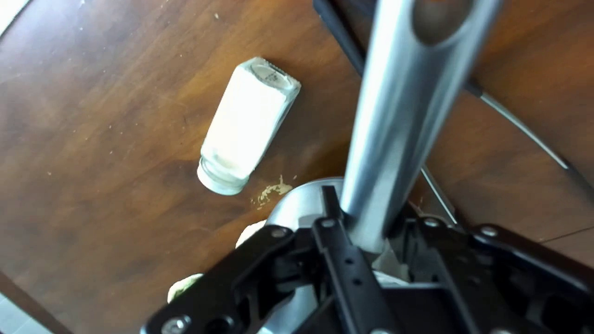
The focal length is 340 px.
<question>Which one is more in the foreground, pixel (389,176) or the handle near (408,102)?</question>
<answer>The handle near (408,102)</answer>
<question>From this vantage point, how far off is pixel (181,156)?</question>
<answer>12.8 inches</answer>
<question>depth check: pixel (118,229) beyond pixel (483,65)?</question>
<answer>Yes</answer>
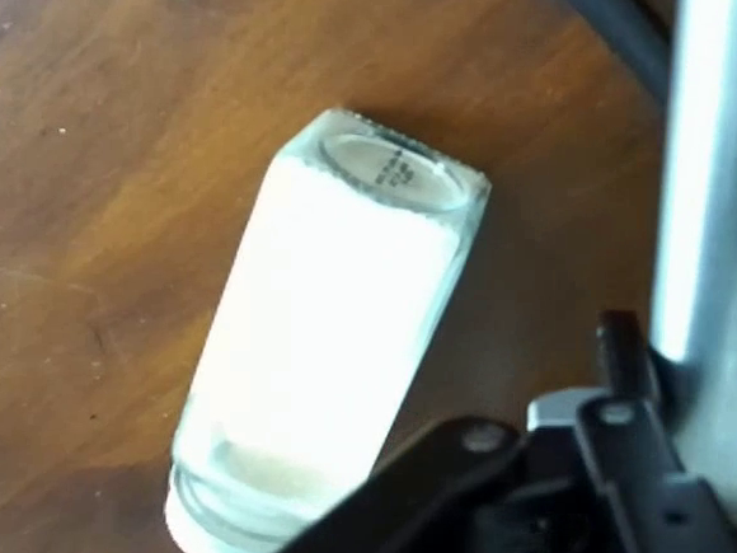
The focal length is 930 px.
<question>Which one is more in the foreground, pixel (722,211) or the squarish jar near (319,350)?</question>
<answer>Pixel (722,211)</answer>
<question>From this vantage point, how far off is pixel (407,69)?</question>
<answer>8.2 inches</answer>
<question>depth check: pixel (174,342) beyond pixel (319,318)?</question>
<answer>Yes</answer>
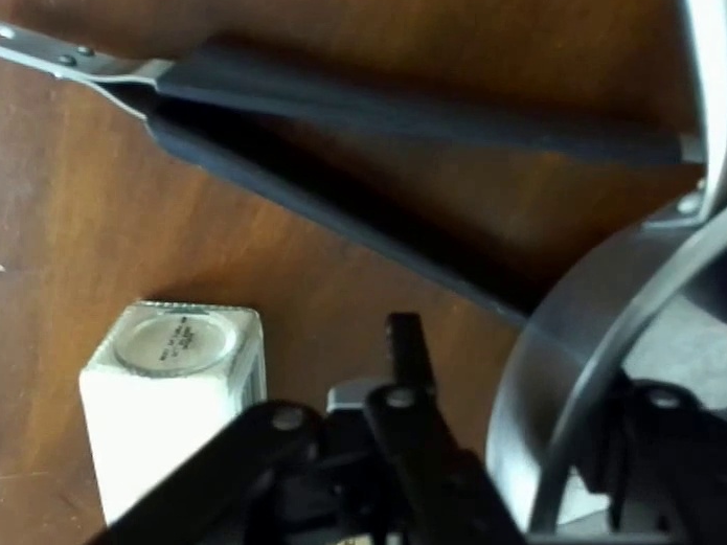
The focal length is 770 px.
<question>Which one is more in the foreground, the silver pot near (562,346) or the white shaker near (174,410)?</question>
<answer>The silver pot</answer>
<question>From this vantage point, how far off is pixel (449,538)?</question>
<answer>3.4 inches</answer>
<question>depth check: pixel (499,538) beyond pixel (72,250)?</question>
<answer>No</answer>
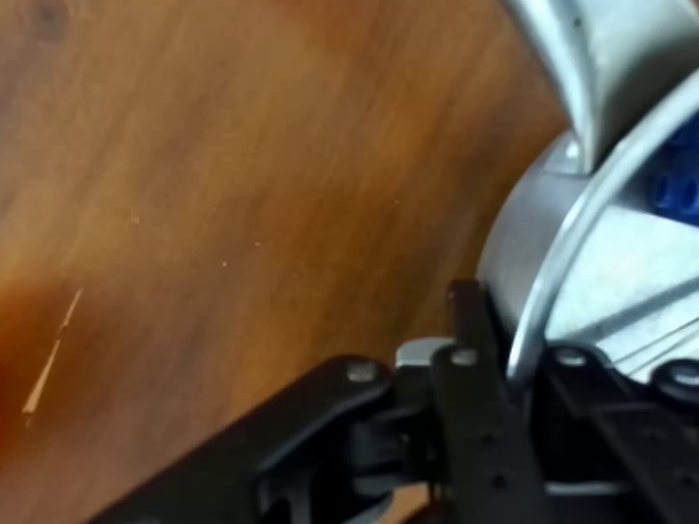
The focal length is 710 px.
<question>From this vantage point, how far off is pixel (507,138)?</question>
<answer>8.6 inches</answer>
